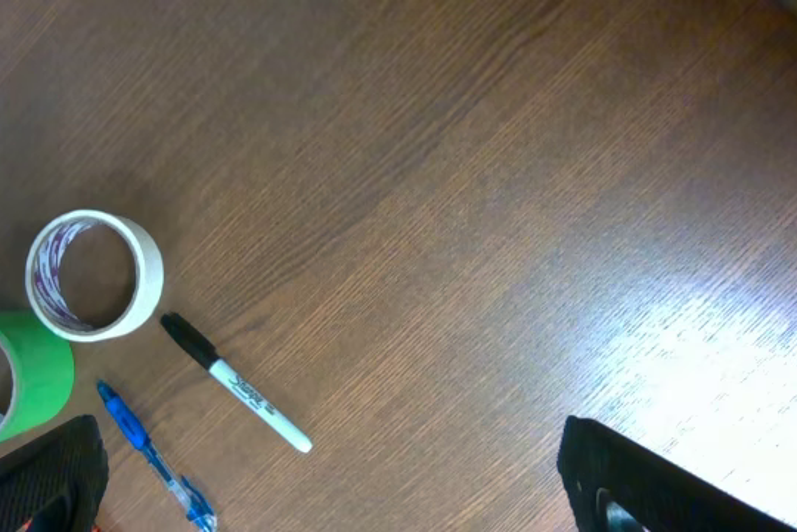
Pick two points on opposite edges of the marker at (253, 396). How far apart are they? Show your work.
True span ≈ 13.8 cm
Endpoints: (164, 315), (310, 448)
Span in the image = √((310 - 164)² + (448 - 315)²) = 197 px
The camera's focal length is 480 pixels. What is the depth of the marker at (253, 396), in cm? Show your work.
Depth = focal length × true span / span in the image = 480 × 13.8 / 197 = 33.6 cm
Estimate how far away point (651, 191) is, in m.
0.305
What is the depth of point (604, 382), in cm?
30.5
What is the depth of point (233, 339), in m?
0.335
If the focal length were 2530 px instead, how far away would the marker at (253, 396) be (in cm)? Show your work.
Depth = focal length × true span / span in the image = 2530 × 13.8 / 197 = 177.2 cm
